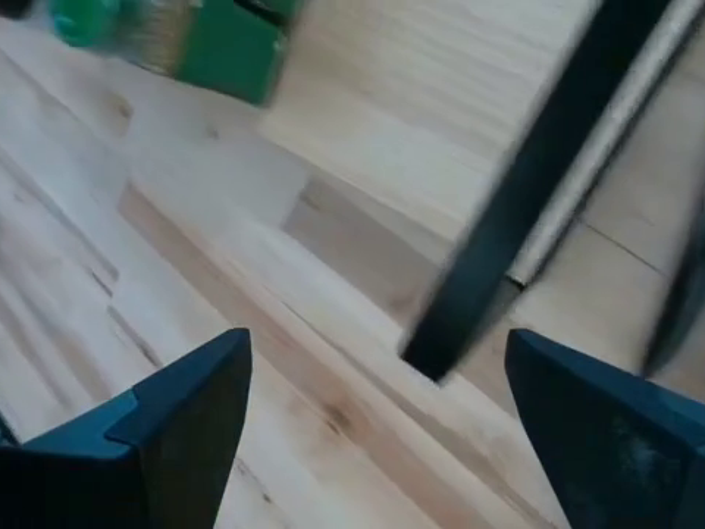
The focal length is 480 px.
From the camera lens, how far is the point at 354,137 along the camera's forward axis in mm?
248

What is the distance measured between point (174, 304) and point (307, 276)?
134 mm

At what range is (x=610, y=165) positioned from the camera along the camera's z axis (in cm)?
23.3

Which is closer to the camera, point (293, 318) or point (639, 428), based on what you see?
point (639, 428)

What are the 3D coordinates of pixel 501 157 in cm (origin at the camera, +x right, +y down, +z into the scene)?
(6.7, -4.8, 21.7)

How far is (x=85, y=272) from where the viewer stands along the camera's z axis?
1.429 feet

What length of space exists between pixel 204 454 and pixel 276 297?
0.259 metres

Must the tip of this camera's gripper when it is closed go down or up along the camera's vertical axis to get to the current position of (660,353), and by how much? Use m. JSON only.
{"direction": "down", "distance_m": 0.023}

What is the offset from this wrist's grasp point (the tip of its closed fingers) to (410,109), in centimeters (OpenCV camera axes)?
(2.1, -9.4, 12.4)

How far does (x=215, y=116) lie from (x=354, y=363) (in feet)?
0.672

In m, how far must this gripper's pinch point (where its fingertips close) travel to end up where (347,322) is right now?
0.201

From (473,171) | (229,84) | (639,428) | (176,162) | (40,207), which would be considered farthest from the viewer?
(40,207)

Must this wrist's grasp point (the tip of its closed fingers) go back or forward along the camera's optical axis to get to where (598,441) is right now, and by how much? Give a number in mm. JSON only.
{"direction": "back", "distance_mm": 34}

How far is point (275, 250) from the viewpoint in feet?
1.088

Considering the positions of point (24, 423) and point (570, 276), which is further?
point (24, 423)

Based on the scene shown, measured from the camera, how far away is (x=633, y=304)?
234mm

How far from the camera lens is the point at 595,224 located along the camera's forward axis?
0.239 meters

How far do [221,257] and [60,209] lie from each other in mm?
210

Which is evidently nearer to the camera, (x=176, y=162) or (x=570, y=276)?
(x=570, y=276)

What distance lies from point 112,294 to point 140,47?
0.914 feet

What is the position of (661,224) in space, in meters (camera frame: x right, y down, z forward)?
(0.144, -0.019, 0.226)

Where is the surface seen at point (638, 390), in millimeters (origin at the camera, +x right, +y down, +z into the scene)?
(45, 20, 75)

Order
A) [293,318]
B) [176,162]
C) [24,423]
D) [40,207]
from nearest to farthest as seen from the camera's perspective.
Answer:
[293,318], [176,162], [40,207], [24,423]

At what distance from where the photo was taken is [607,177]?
0.769ft

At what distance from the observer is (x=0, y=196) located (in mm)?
497

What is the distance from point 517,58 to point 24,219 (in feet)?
1.624

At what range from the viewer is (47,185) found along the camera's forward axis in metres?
0.455
